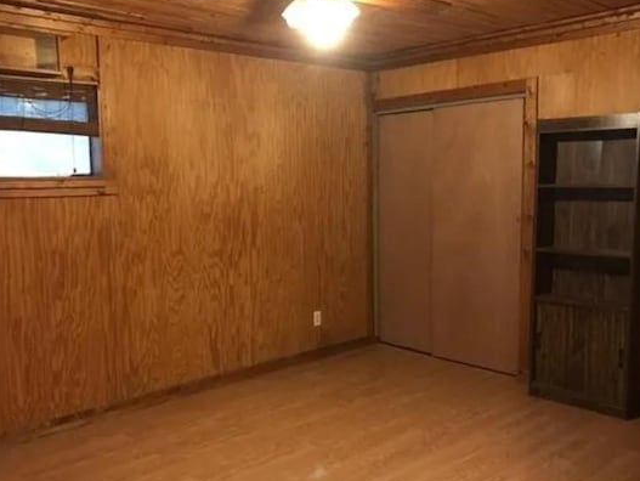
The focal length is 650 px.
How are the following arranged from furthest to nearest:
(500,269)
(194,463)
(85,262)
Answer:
(500,269), (85,262), (194,463)

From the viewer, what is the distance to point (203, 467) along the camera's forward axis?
313 cm

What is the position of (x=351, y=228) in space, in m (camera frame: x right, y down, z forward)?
(0.25, -0.09, 5.18)

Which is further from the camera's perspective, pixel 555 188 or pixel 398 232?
pixel 398 232

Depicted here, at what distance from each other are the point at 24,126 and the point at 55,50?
459 mm

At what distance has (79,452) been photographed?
334 centimetres

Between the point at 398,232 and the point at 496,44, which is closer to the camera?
the point at 496,44

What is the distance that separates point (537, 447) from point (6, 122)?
3.23m

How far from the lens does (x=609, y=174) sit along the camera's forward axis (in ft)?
12.9

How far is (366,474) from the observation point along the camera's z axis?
301 centimetres

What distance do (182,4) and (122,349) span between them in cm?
201

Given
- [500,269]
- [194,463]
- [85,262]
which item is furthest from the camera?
[500,269]

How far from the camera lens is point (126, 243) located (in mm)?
3909

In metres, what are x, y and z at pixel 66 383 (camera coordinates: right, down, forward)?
(-1.44, 0.81, 3.70)

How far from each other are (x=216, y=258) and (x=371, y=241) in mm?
1496

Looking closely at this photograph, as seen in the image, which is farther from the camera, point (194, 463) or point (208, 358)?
point (208, 358)

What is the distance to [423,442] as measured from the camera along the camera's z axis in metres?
3.37

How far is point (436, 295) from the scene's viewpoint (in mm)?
4921

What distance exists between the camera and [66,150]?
3.78 metres

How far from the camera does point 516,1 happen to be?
349 cm

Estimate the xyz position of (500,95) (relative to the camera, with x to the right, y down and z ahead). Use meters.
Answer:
(1.22, -0.98, 4.39)

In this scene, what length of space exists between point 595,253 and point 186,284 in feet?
8.24

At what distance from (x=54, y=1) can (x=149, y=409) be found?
235cm
